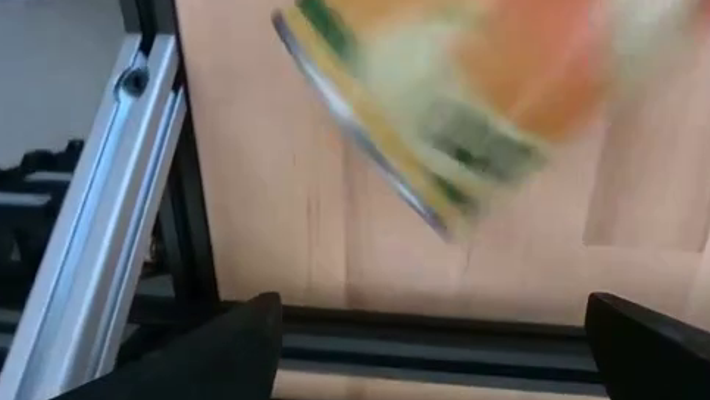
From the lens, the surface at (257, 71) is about 175 millimetres away.
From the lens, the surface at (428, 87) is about 167 millimetres away.
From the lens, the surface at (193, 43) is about 175 millimetres away.
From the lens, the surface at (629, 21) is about 147 millimetres away.
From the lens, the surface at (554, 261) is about 182 millimetres away.
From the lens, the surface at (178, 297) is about 202 millimetres away.
